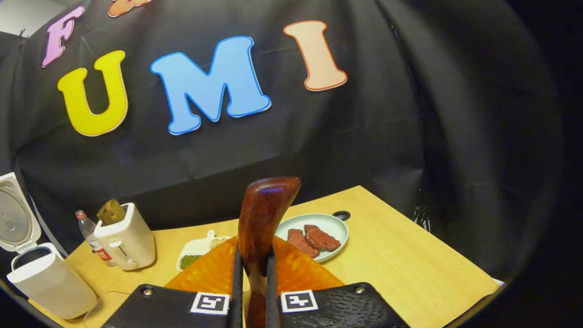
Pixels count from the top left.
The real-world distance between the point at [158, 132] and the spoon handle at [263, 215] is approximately 63.2 centimeters.
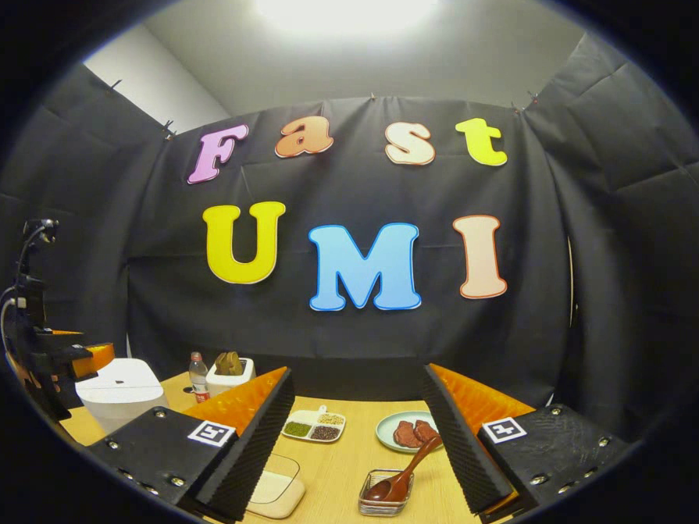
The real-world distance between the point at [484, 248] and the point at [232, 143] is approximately 112.3 centimeters.
